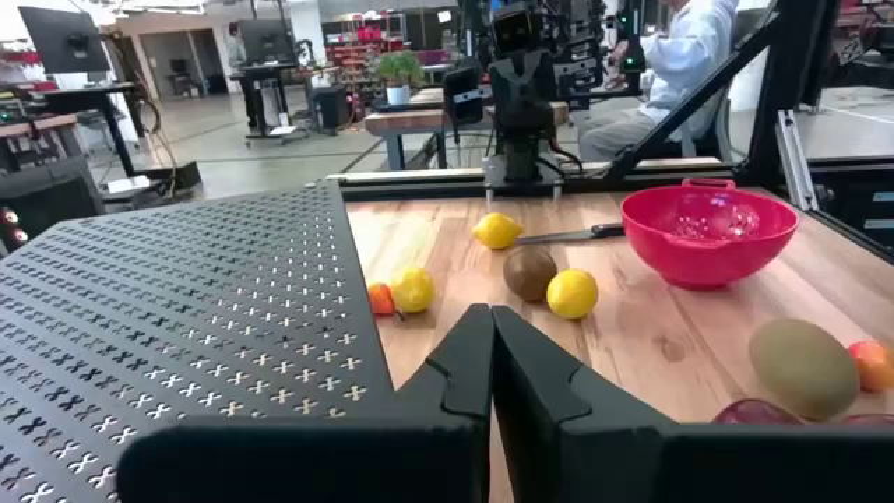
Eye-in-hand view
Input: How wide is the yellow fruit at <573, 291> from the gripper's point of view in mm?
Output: roughly 44 mm
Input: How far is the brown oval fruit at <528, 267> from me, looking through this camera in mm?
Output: roughly 432 mm
